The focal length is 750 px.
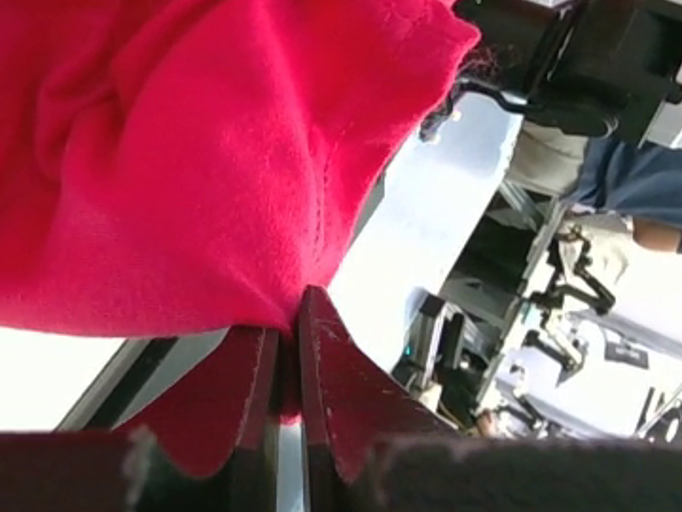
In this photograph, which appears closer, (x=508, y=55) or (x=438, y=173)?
(x=508, y=55)

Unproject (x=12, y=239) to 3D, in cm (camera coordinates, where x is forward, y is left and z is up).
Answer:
(17.7, 8.0, 0.4)

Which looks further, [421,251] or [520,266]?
[520,266]

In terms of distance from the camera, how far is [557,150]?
195.5 centimetres

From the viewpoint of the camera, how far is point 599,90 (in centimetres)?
46.7

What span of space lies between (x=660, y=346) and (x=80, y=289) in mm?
4175

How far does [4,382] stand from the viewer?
24.0 cm

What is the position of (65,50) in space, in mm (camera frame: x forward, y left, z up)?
(181, 69, 52)

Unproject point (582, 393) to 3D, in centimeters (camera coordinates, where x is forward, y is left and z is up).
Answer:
(406.1, -127.8, -72.3)

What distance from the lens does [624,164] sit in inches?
76.44

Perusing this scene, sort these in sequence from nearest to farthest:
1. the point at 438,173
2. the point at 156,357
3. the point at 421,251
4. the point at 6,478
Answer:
the point at 6,478, the point at 156,357, the point at 438,173, the point at 421,251

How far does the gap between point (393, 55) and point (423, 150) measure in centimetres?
45.2

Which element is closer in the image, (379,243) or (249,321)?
(249,321)

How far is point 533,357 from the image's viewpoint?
13.104ft

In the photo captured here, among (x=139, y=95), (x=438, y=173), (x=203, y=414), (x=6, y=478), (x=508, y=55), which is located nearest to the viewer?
(x=6, y=478)

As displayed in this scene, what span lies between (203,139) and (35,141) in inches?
2.82

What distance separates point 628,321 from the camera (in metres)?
3.923

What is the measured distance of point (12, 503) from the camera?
0.105 feet

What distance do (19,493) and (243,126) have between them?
4.31 inches

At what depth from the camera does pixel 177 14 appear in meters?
0.152

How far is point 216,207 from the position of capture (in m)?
0.130

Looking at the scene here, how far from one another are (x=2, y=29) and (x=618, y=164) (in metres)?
1.962

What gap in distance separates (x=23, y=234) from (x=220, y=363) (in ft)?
0.329
